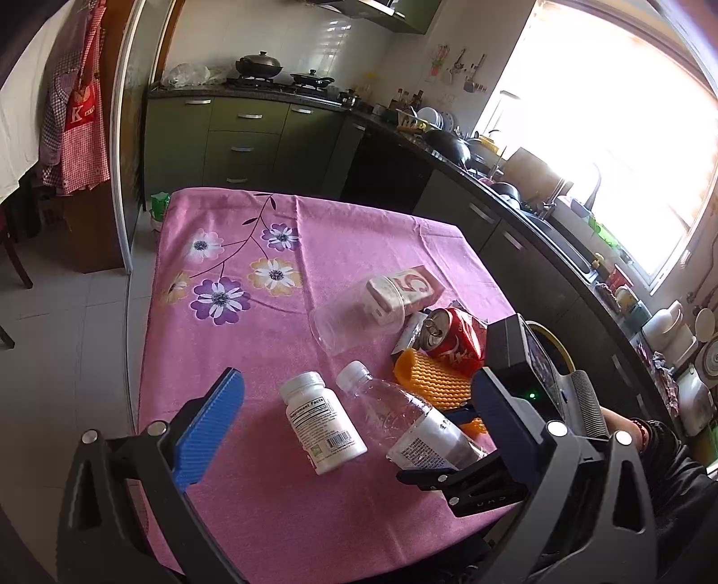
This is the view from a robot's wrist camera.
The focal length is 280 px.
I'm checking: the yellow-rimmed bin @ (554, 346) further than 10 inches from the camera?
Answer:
Yes.
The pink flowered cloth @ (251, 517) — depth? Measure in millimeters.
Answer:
152
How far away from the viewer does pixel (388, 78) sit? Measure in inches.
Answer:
68.3
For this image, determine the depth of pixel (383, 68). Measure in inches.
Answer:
68.3
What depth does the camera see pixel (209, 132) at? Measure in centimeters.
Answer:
122.0
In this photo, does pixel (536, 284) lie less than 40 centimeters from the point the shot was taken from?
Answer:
No.
